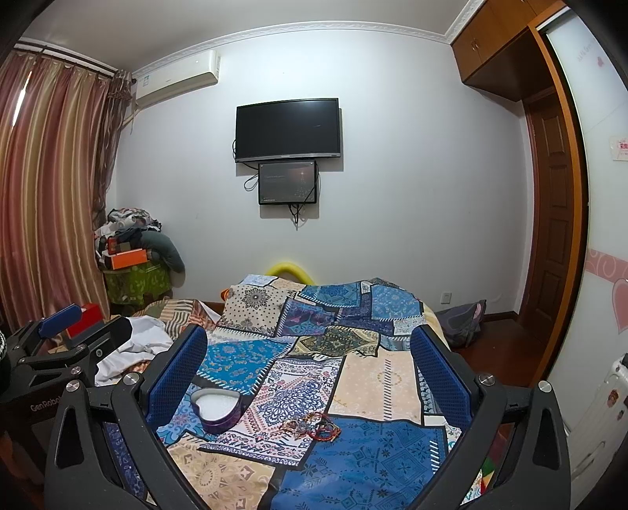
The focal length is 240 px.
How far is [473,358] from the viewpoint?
1.27 m

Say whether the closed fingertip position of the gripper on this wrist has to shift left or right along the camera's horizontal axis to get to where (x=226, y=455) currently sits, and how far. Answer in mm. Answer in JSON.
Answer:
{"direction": "left", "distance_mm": 109}

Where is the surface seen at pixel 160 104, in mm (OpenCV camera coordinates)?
(-1313, -1407, 1562)

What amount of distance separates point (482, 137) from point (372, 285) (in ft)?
5.20

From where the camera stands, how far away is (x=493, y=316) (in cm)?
166.2

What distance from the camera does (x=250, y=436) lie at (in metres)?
0.28

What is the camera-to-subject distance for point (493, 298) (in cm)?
163.5

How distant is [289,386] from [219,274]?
4.983ft

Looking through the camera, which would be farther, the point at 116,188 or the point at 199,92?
the point at 116,188

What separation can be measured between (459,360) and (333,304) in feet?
2.95

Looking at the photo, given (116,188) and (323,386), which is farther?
(116,188)

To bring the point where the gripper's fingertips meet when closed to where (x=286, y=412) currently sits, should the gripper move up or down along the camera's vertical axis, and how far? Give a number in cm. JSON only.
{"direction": "down", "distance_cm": 21.5}

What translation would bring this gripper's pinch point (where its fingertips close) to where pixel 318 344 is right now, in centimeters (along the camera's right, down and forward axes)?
(3.3, 20.0, 51.7)

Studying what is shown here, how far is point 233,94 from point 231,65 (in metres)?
0.32

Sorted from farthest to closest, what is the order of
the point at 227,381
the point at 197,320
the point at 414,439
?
the point at 197,320
the point at 227,381
the point at 414,439

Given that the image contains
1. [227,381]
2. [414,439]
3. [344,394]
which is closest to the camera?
[414,439]

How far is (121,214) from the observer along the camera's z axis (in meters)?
1.47

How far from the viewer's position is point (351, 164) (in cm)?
154.6

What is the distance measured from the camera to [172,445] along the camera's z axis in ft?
0.86

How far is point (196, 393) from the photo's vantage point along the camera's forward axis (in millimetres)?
380

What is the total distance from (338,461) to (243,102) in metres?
2.00

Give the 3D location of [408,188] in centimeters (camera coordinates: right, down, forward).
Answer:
(71.7, -49.4, 153.7)

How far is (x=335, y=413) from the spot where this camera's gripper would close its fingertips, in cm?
30.3

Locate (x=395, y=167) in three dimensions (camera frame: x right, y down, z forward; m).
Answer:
(0.622, -0.637, 1.515)

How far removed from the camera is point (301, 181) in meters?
1.53

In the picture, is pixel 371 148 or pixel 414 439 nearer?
pixel 414 439

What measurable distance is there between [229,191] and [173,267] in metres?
0.76
